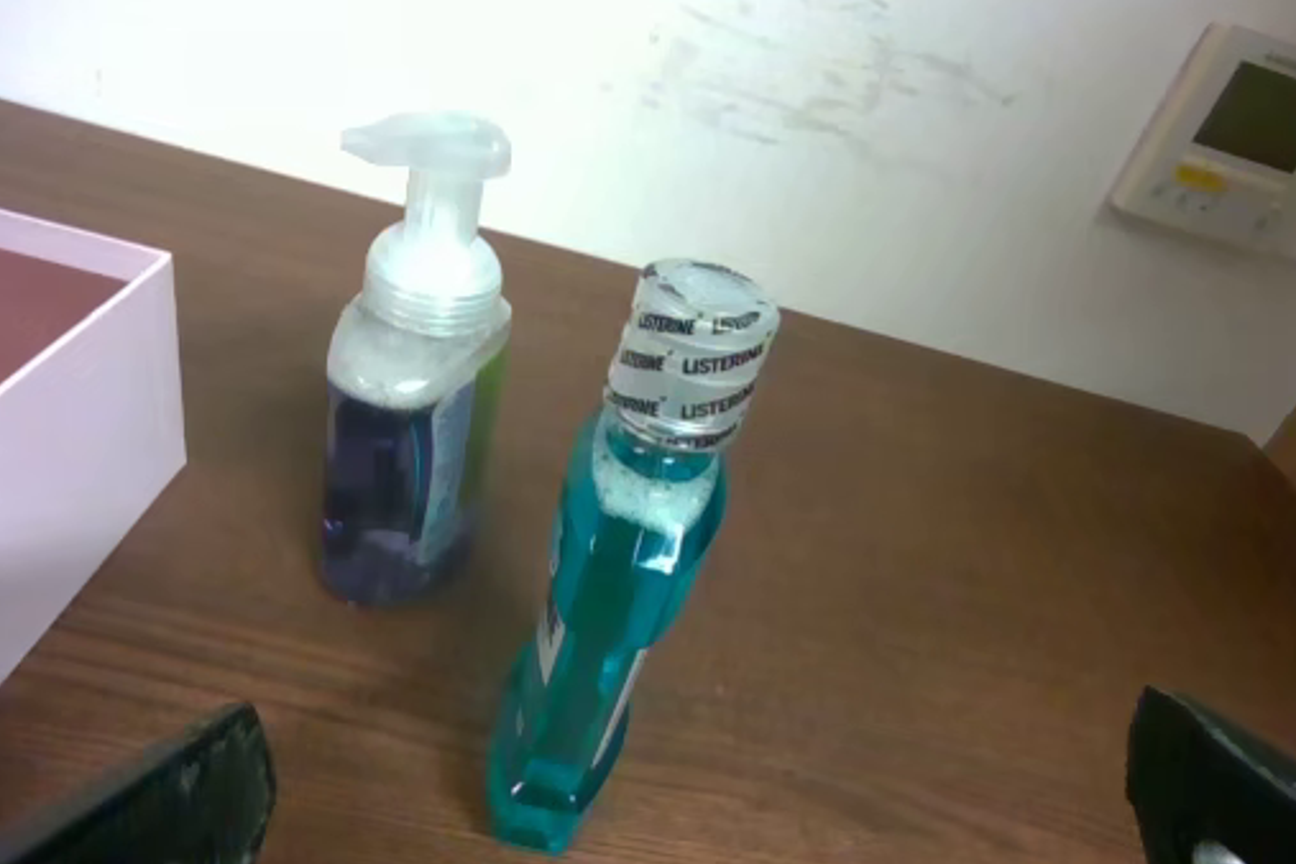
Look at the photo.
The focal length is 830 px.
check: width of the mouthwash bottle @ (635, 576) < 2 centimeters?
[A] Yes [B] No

[B]

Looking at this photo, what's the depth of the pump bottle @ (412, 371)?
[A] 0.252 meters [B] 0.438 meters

[A]

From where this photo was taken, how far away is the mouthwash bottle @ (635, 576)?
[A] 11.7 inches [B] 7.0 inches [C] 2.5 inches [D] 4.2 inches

[B]

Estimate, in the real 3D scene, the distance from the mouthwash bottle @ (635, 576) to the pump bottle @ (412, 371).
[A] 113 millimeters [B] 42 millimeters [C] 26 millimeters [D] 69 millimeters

[A]

